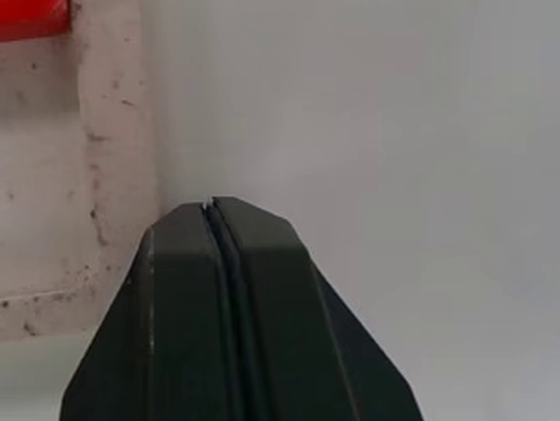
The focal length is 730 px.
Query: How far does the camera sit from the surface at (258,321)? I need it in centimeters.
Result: ~6.9cm.
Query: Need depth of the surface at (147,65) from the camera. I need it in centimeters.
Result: ~10.3cm.
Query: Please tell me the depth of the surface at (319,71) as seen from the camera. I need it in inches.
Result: ~4.3in.
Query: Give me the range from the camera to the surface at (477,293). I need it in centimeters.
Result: ~11.3cm.
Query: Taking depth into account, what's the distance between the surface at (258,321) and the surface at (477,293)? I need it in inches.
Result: ~2.1in.
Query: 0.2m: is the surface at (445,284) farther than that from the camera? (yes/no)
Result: No.
